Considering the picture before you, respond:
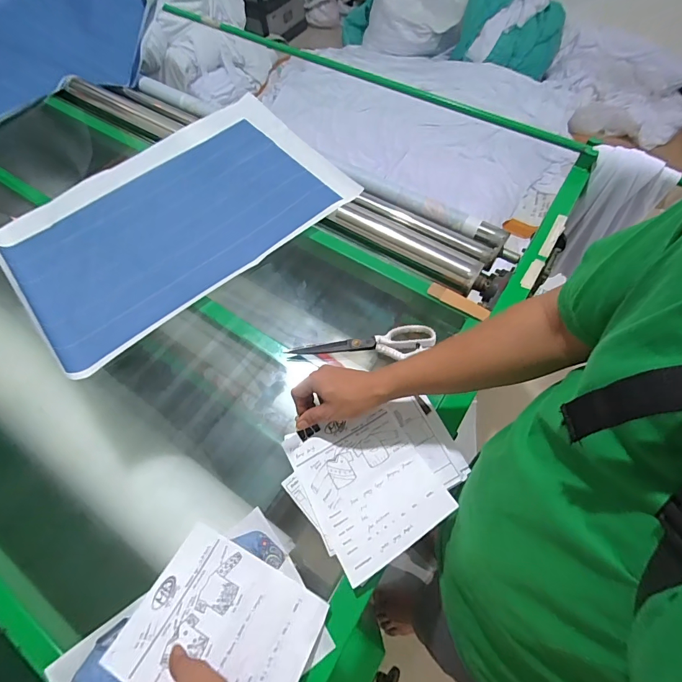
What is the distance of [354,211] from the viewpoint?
78.2 centimetres

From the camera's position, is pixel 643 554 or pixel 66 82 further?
pixel 66 82

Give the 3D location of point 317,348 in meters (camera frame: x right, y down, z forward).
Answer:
(-0.039, 0.011, 0.636)

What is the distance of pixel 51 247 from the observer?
73.3 cm

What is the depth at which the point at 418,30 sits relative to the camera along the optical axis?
2.079m

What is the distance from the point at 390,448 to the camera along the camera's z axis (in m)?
0.566

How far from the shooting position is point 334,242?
75.2 cm

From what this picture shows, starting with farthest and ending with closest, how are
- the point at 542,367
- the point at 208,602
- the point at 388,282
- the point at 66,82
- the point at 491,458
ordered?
the point at 66,82
the point at 388,282
the point at 208,602
the point at 542,367
the point at 491,458

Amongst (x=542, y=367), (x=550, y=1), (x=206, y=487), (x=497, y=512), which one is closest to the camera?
(x=497, y=512)

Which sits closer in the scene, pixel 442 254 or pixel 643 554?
pixel 643 554

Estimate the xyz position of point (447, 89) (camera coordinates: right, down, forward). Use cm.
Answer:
(60.7, -143.5, 212.4)

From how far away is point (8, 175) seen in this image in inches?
32.79

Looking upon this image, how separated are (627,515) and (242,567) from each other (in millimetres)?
440

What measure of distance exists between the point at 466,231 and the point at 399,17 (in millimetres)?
1879

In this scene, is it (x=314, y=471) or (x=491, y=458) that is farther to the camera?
(x=314, y=471)

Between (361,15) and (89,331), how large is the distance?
95.27 inches

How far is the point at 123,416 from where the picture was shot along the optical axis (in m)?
0.954

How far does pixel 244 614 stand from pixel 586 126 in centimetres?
252.0

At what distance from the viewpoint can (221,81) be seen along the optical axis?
6.259 feet

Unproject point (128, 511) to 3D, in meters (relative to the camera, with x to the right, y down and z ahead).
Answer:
(-0.408, 0.325, 0.760)

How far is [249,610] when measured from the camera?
479mm

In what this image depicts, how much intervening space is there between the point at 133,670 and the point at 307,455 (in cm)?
29.0

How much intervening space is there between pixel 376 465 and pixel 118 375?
83.6cm
